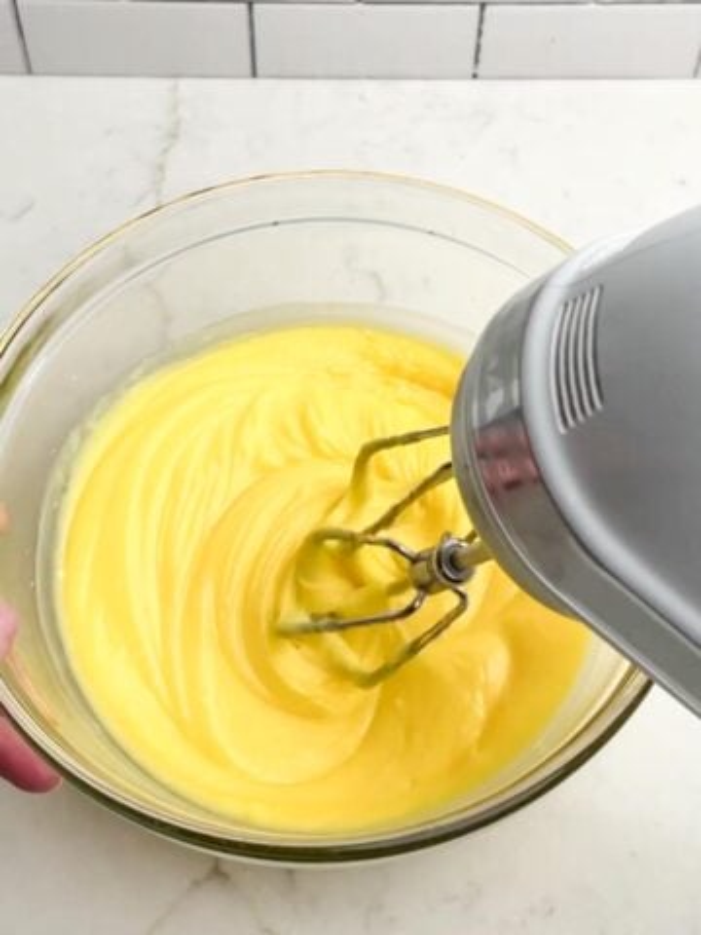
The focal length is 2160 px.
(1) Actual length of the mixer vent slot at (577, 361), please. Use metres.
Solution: 0.033 metres
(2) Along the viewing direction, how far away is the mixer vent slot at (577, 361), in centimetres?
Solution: 52.9 centimetres
